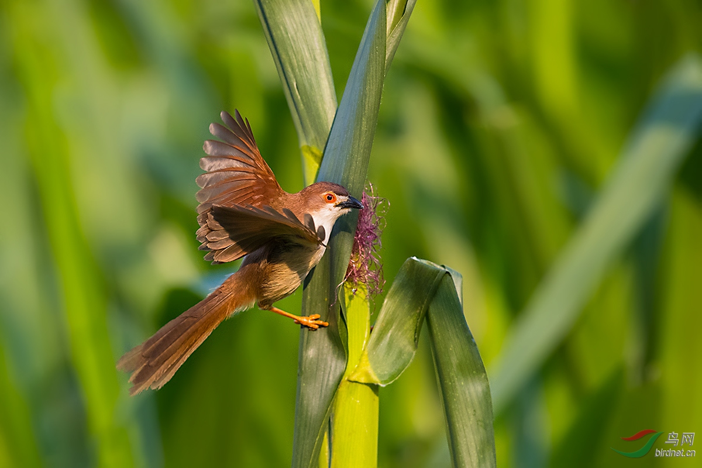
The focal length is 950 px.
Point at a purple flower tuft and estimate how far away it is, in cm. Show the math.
Pixel: (368, 245)
Endpoints: (368, 294), (371, 185)
Apparent size = sqrt((371 - 368)^2 + (294 - 185)^2) = 109 px
Actual size ≈ 6.5 cm
Distance from the camera = focal length * actual size / apparent size = 950 * 6.5 / 109 = 56.7 cm
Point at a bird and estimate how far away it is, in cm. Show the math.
Pixel: (248, 236)
Endpoints: (134, 394), (277, 182)
Apparent size = sqrt((277 - 134)^2 + (394 - 182)^2) = 256 px
Actual size ≈ 14.9 cm
Distance from the camera = focal length * actual size / apparent size = 950 * 14.9 / 256 = 55.3 cm
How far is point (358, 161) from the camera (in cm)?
48.6
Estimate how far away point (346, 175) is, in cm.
48.9
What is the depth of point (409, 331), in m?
0.52
